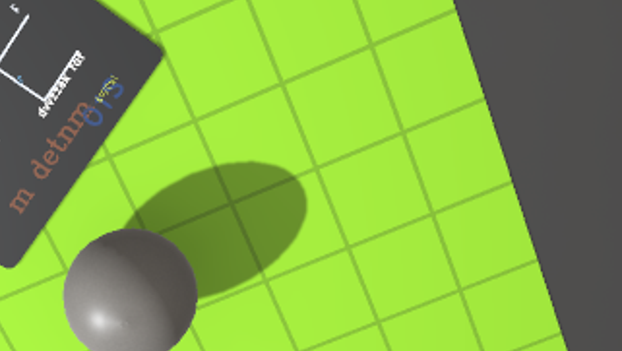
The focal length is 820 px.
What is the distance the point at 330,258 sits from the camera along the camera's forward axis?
26.4cm

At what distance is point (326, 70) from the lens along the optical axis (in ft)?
0.81

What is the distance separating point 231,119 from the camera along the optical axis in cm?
24.8

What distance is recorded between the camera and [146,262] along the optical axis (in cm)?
22.4

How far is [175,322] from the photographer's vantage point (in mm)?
227

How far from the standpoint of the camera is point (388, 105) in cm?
25.3
